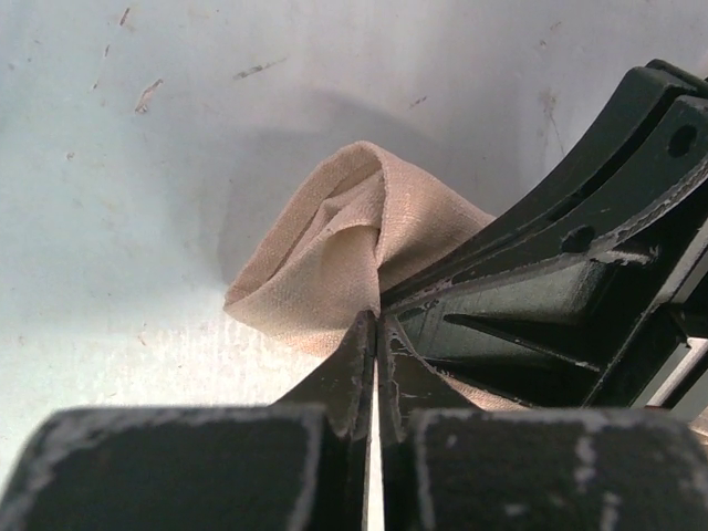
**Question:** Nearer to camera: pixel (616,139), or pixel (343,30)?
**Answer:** pixel (616,139)

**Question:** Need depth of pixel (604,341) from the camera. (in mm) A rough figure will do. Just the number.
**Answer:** 137

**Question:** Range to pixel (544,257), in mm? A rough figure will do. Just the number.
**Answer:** 126

